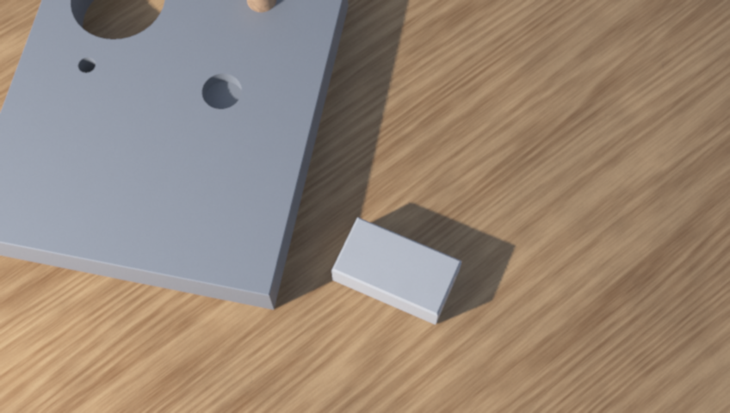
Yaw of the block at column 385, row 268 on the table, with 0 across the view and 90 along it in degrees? About 24 deg
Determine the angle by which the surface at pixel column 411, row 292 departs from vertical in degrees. About 90 deg
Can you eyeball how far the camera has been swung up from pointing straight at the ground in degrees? About 21 deg
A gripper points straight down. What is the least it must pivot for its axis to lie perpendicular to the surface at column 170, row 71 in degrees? About 0 deg
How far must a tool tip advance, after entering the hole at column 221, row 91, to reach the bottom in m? About 0.009 m
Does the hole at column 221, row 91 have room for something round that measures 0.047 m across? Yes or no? No
